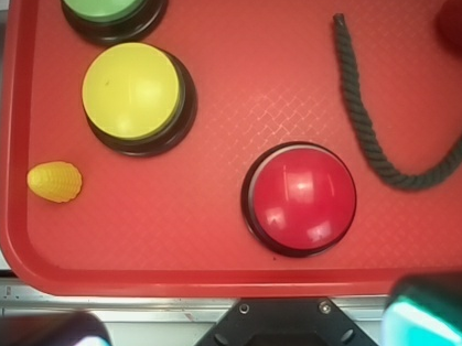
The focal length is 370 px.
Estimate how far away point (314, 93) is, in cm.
28.8
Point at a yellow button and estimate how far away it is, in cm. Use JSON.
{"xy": [133, 94], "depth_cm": 25.0}
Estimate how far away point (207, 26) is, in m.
0.289
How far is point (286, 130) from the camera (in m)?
0.286
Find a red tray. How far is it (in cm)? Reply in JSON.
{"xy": [250, 262], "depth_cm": 28.0}
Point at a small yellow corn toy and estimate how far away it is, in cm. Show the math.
Position in the image: (53, 183)
Opposite edges: (27, 182), (82, 182)
Apparent span = 82 - 27 = 55 px
True span ~ 3.9 cm
Depth = focal length * true span / apparent span = 370 * 3.9 / 55 = 26.2 cm
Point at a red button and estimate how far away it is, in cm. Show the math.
Position in the image: (298, 199)
Opposite edges: (248, 224), (350, 174)
Apparent span = sqrt((350 - 248)**2 + (224 - 174)**2) = 114 px
True span ~ 8.1 cm
Depth = focal length * true span / apparent span = 370 * 8.1 / 114 = 26.3 cm
